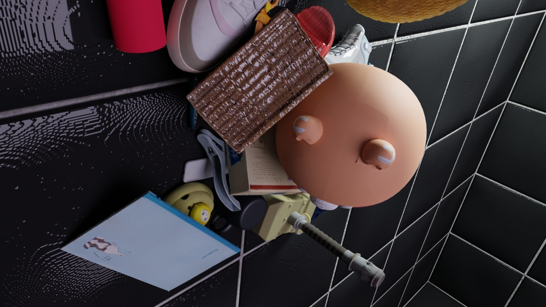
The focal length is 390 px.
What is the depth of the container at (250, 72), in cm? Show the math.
Edge pixels: (209, 126), (309, 37)
Physical size ≈ 20.5 cm
Size in pixels = sqrt((309 - 209)^2 + (126 - 37)^2) = 134 px
Distance = focal length * physical size / size in pixels = 390 * 20.5 / 134 = 59.7 cm
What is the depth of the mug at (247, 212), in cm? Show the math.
Edge pixels: (212, 213), (266, 213)
Physical size ≈ 11.1 cm
Size in pixels = 266 - 212 = 54 px
Distance = focal length * physical size / size in pixels = 390 * 11.1 / 54 = 80.2 cm
